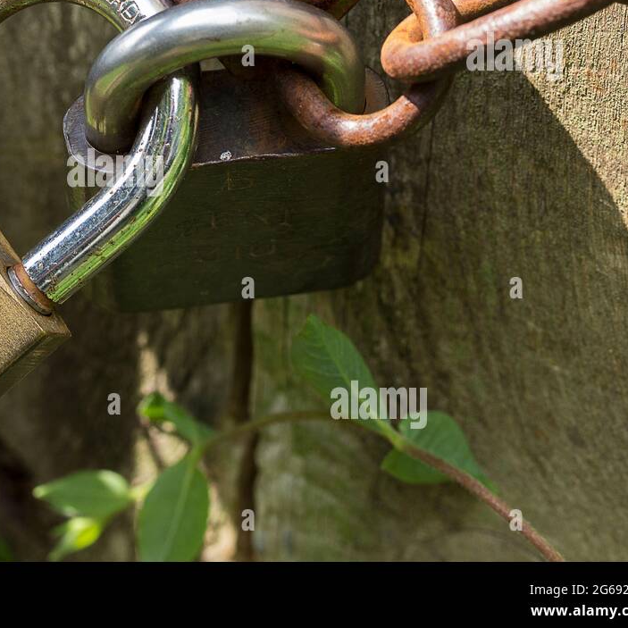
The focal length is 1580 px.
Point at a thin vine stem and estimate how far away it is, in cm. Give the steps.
Position in the image: (410, 452)
Edges: (230, 428), (564, 560)
Size in the image = sqrt((564 - 230)^2 + (560 - 428)^2) = 359 px
Real size: about 5.9 cm
Distance = focal length * real size / size in the image = 1580 * 5.9 / 359 = 26.0 cm
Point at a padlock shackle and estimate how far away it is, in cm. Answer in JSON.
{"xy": [156, 128], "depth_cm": 22.2}
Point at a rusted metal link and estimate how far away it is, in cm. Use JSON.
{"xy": [518, 14], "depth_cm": 19.9}
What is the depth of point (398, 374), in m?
0.287
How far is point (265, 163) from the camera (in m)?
0.234
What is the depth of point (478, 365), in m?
0.277
